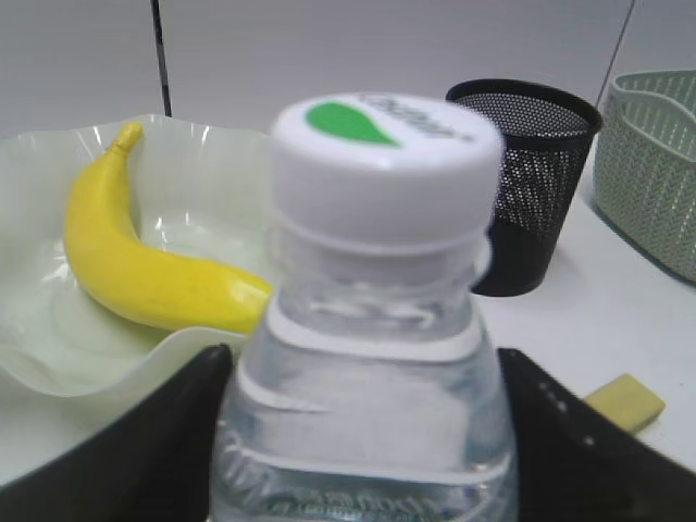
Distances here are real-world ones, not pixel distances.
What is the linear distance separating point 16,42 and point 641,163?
0.399 metres

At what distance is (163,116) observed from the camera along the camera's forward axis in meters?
0.327

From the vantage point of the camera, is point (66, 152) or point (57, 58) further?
point (57, 58)

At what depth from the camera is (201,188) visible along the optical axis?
1.091 ft

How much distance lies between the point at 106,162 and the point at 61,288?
0.247 ft

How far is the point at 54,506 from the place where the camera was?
6.3 cm

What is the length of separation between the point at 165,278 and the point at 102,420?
62mm

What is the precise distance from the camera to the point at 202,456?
0.098m

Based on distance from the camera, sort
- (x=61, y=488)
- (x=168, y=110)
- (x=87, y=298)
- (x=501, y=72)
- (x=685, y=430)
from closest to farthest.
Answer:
(x=61, y=488), (x=685, y=430), (x=87, y=298), (x=168, y=110), (x=501, y=72)

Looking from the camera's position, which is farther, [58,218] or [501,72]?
[501,72]

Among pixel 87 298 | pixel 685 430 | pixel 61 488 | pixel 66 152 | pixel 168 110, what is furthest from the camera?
pixel 168 110

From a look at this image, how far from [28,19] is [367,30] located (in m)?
0.225

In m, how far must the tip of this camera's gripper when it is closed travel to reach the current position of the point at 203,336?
0.095

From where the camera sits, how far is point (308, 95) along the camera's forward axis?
42.0 centimetres

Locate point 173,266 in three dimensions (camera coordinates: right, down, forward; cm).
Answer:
(-7.6, 1.2, 23.2)

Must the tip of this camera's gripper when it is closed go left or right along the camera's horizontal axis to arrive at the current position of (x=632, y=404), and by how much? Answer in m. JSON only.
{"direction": "right", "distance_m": 0.121}

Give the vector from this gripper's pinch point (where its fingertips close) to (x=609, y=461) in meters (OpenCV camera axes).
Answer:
(0.033, -0.005, -0.045)

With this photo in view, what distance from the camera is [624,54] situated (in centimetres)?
48.0

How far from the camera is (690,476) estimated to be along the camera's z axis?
0.232 feet

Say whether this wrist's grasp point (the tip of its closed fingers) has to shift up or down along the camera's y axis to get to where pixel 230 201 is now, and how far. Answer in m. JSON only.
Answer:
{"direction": "up", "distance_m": 0.059}

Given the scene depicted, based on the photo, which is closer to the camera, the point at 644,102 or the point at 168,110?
the point at 644,102

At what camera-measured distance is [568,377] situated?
25.8 centimetres

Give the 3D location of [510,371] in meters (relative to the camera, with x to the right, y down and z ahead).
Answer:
(0.031, 0.025, 0.104)

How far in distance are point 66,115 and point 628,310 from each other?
0.382 metres

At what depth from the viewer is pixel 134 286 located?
23.1 cm

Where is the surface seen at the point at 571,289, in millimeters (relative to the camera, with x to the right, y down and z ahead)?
(129, 29, 312)

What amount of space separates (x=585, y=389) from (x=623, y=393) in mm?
18
